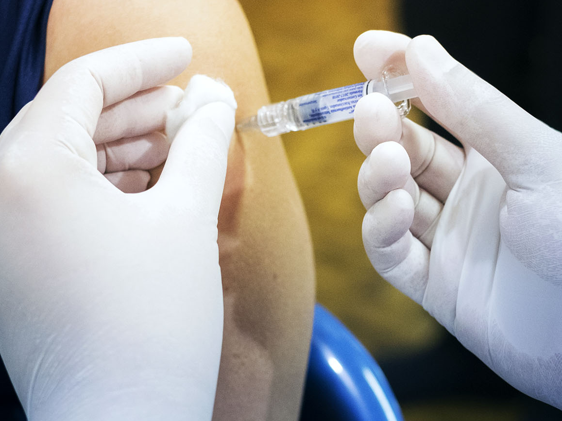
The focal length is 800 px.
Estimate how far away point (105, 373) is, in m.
0.283
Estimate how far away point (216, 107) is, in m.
0.340
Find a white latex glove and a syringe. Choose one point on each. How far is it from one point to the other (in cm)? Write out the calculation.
White latex glove: at (109, 271), depth ≈ 29.5 cm
Syringe: at (329, 105), depth ≈ 36.1 cm
Gap across the image ≈ 10.7 cm
Depth gap = 36.1 - 29.5 = 6.6 cm
Total distance = √(gap across the image² + depth gap²) = √(10.7² + 6.6²) = 12.6 cm
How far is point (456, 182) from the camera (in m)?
0.384
